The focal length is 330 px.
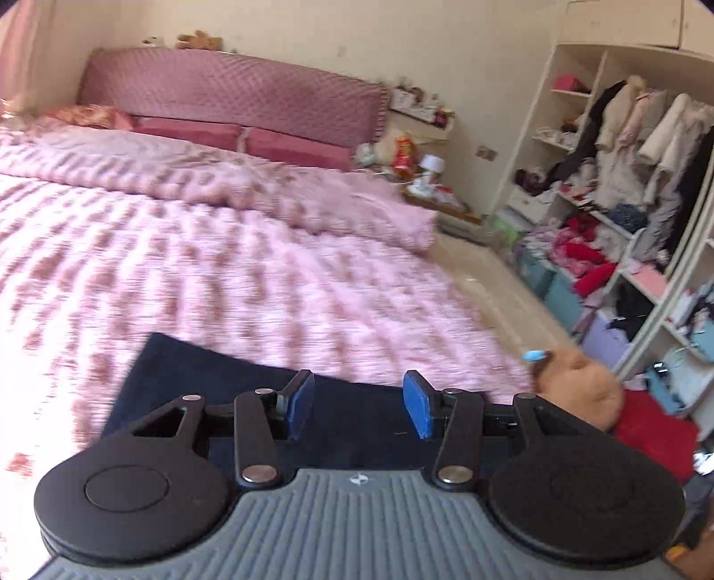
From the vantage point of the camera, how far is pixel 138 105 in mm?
1411

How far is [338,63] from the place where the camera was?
179.4cm

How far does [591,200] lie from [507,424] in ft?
7.351

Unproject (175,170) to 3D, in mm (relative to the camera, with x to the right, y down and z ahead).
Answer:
(-495, -339, 746)

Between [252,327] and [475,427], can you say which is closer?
[475,427]

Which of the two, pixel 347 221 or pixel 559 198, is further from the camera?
pixel 559 198

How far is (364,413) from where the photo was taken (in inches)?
14.19

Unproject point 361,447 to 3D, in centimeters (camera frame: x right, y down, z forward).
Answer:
(0.2, 15.7, 32.0)

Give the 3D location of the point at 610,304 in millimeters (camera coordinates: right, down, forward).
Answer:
(1443, 42, 1506)

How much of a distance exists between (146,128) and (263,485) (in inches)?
78.80

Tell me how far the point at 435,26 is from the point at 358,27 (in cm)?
54.6

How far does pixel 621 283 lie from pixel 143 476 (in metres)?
2.072

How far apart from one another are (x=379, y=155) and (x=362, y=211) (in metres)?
1.165

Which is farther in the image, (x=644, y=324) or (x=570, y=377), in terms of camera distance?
(x=644, y=324)

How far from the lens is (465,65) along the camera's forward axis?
1875 mm

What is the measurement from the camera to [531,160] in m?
2.337

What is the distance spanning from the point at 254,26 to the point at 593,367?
7.994 feet

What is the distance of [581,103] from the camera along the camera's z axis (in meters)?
1.790

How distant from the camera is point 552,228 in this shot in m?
2.058

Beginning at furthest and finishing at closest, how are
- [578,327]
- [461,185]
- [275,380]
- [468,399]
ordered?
[461,185], [578,327], [275,380], [468,399]

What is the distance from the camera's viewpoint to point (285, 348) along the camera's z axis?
16.47 inches

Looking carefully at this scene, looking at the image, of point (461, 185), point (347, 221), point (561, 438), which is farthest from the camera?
point (461, 185)

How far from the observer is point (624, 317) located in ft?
4.556
